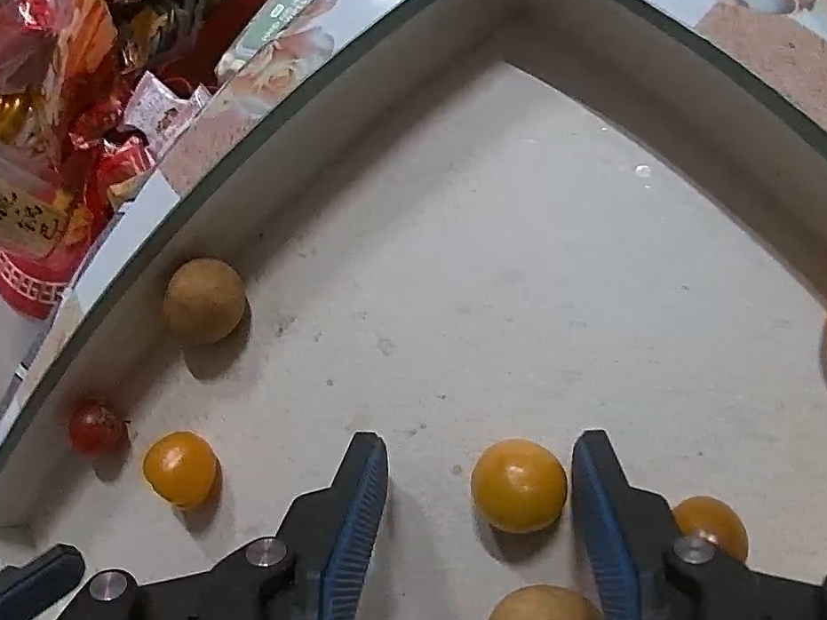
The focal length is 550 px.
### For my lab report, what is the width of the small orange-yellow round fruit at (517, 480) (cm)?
2.1

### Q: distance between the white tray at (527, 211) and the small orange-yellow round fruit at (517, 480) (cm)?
7.2

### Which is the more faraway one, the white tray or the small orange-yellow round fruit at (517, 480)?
white tray

